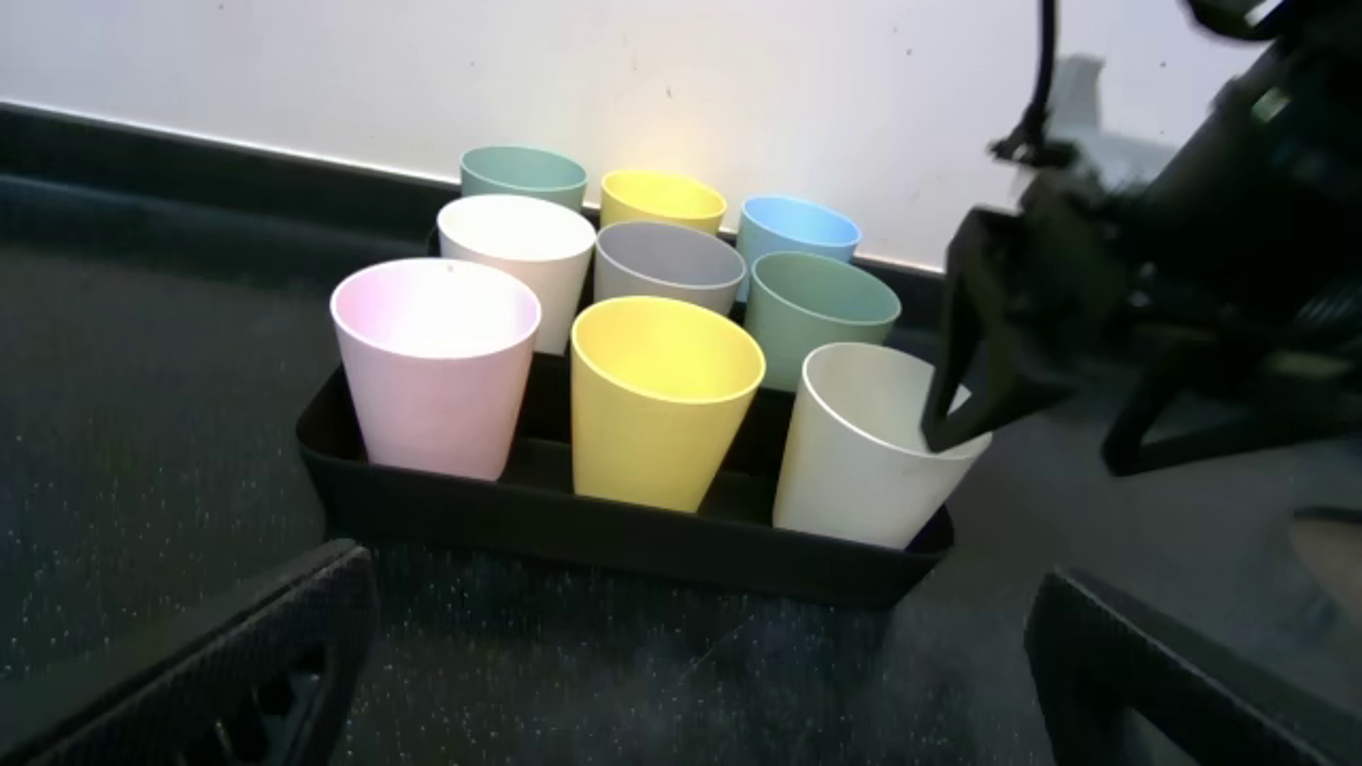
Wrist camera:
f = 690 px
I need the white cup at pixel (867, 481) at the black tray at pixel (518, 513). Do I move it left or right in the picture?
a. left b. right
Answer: a
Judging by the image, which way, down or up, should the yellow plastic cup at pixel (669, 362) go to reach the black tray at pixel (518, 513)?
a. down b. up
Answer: a
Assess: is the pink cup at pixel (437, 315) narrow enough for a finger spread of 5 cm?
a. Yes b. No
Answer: b
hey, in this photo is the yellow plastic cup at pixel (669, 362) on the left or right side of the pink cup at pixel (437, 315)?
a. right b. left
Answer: a
